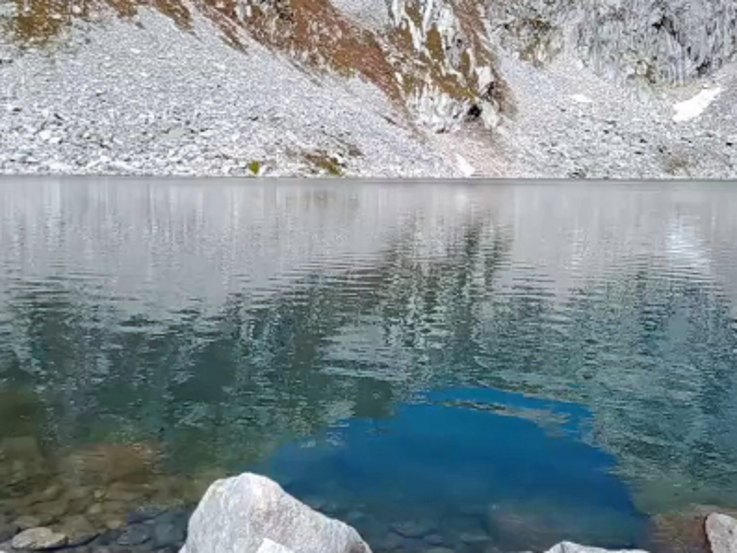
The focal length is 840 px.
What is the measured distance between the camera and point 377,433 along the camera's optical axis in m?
20.1

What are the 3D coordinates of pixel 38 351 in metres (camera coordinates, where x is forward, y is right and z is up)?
(26.33, -10.31, -2.35)

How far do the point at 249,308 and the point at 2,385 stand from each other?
37.8 ft

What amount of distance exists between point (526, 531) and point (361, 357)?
39.5 feet

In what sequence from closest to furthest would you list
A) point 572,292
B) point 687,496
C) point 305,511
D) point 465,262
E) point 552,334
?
point 305,511 → point 687,496 → point 552,334 → point 572,292 → point 465,262

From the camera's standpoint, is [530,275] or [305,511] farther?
[530,275]

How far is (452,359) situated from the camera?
2680 cm

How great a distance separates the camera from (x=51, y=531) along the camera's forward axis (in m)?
14.5

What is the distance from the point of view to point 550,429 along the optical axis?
2047 cm

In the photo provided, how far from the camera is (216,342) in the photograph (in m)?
27.8

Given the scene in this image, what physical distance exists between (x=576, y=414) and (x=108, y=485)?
11630mm

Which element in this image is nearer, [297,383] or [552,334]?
[297,383]

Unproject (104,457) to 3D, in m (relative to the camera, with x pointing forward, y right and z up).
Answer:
(17.94, -5.62, -3.86)

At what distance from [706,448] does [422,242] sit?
3738cm

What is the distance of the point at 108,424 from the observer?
20061 millimetres

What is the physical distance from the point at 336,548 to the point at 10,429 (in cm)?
1055

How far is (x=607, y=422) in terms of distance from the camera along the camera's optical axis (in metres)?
21.0

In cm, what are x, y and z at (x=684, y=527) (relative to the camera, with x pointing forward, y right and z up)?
(1534, 582, -464)

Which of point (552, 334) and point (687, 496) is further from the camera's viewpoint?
point (552, 334)

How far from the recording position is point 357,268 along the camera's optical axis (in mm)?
43828

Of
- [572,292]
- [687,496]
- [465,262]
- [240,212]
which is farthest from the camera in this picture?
[240,212]

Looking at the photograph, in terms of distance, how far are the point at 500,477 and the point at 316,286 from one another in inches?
842

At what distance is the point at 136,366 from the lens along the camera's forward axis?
82.0ft
